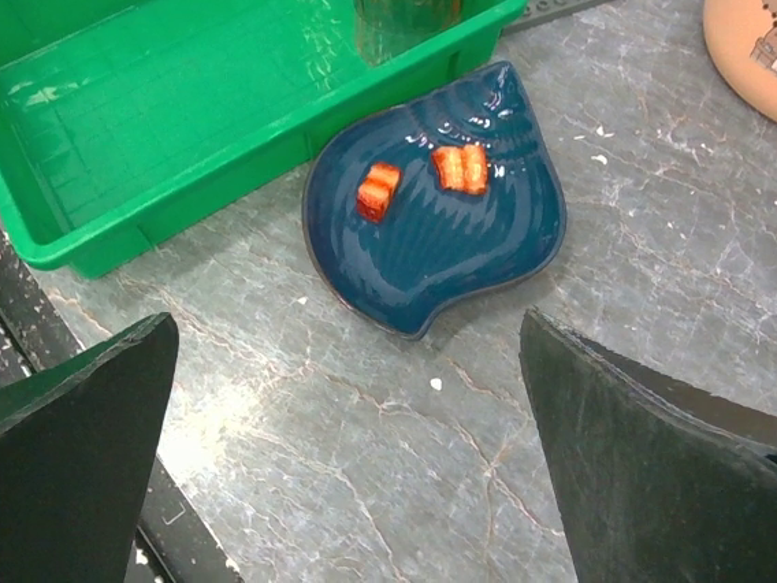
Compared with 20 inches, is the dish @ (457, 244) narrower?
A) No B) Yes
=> B) Yes
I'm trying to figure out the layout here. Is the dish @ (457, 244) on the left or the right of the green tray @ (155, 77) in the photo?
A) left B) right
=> B) right
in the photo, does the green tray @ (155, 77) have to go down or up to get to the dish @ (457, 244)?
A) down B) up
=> A) down
